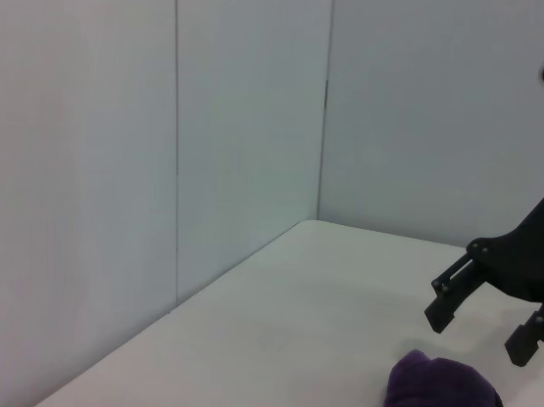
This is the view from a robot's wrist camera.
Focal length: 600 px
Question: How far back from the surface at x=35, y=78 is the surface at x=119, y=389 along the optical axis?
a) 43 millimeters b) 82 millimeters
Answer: b

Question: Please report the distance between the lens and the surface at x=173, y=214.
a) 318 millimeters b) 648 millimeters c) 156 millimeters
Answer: b

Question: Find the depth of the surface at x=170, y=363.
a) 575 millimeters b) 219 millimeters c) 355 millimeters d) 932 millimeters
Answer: a

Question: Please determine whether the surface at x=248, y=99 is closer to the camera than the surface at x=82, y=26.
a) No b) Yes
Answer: a

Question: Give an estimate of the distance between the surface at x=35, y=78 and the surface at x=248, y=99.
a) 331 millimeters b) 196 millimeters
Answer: a

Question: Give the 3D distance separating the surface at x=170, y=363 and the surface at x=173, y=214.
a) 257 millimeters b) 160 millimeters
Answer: b

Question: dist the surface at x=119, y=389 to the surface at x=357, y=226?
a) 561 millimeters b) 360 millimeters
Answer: a

